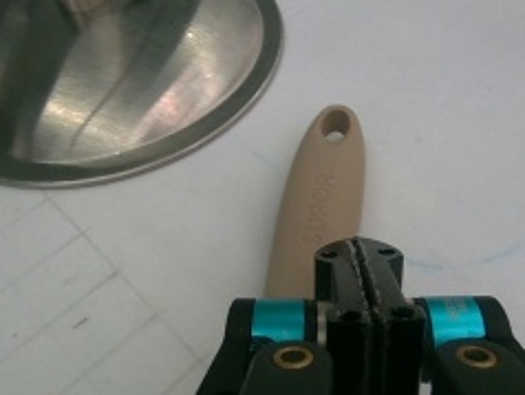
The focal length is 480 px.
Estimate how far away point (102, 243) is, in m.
0.145
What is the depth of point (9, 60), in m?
0.182
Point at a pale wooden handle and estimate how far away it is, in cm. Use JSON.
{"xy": [323, 201], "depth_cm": 12.6}
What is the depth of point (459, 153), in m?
0.161
